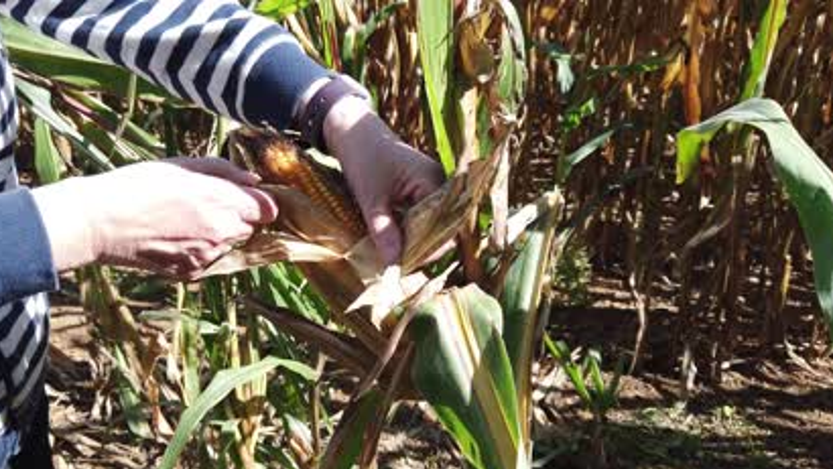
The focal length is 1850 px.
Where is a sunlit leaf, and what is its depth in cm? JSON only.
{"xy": [470, 380], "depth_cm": 136.8}
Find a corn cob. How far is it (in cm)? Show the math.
Pixel: (299, 175)
Endpoints: (236, 132), (366, 228)
Apparent size = √((366 - 236)² + (228 - 132)²) = 162 px
Actual size ≈ 12.9 cm
Depth = focal length × actual size / apparent size = 1850 × 12.9 / 162 = 147.3 cm
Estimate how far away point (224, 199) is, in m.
1.36
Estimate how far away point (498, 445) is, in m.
1.38
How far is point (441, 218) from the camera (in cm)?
142.3
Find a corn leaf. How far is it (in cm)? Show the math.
Pixel: (529, 299)
Endpoints: (523, 439), (543, 195)
Apparent size = √((543 - 523)² + (439 - 195)²) = 245 px
Actual size ≈ 19.6 cm
Depth = focal length × actual size / apparent size = 1850 × 19.6 / 245 = 148.0 cm
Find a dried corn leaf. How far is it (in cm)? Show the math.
Pixel: (269, 254)
Endpoints: (210, 264), (336, 252)
Apparent size = √((336 - 210)² + (264 - 252)²) = 127 px
Actual size ≈ 9.9 cm
Depth = focal length × actual size / apparent size = 1850 × 9.9 / 127 = 144.2 cm
